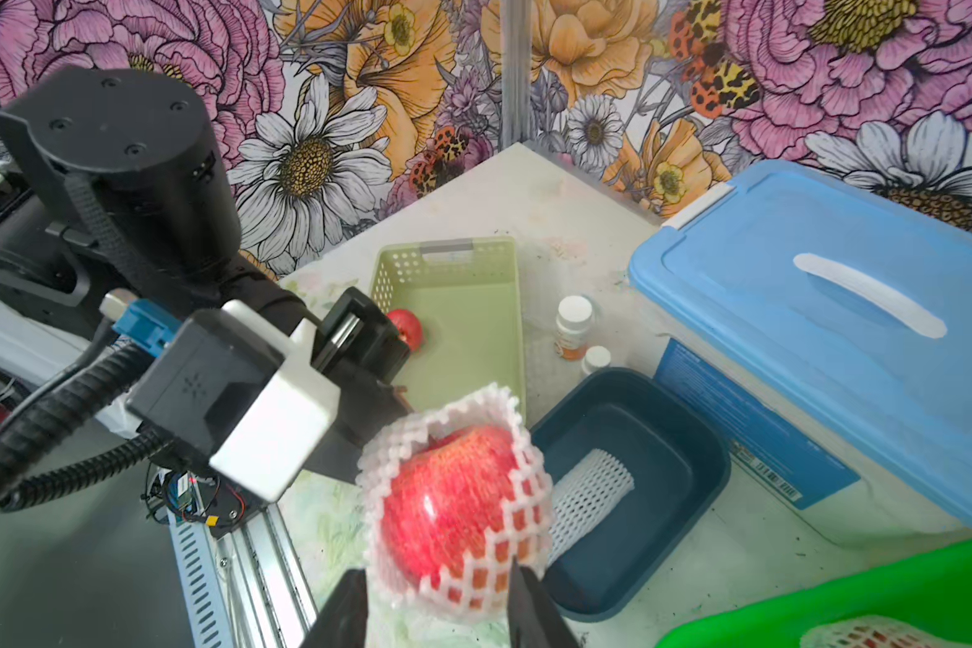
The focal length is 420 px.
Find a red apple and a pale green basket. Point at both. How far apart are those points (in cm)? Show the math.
Red apple: pixel (450, 486), depth ≈ 13.5 cm
Pale green basket: pixel (450, 280), depth ≈ 67.0 cm
Offset in the image plane ≈ 14.4 cm
Depth offset = 67.0 - 13.5 = 53.5 cm
Total distance = sqrt(offset in the image plane^2 + depth offset^2) = sqrt(14.4^2 + 53.5^2) = 55.4 cm
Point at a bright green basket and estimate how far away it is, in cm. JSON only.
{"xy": [752, 641], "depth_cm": 35.2}
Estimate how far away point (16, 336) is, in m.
0.36
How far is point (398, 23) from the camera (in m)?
0.66
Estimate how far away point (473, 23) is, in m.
0.72
